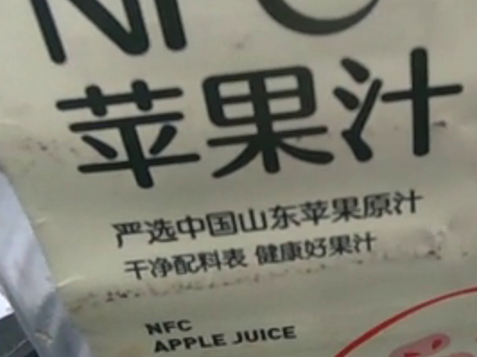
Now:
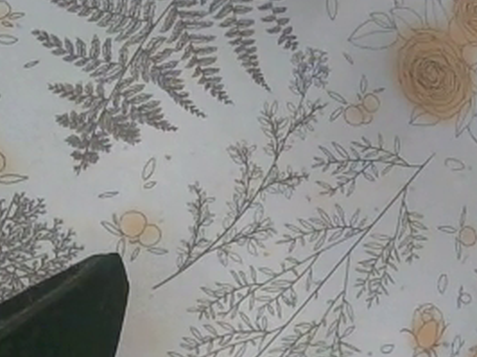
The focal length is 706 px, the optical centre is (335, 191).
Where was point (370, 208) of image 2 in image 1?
hidden
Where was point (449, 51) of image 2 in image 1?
hidden
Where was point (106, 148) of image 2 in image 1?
out of view
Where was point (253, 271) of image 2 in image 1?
hidden
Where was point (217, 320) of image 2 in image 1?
out of view
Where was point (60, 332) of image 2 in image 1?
on the gripper
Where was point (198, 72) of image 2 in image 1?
out of view
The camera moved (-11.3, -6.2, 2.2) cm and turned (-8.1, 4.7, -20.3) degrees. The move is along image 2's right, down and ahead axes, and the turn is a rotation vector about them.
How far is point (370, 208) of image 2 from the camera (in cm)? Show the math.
In image 1: hidden, so can't triangulate
Depth ≈ 30.5 cm
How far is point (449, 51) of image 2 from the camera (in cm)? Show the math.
In image 1: hidden, so can't triangulate
Depth ≈ 33.3 cm
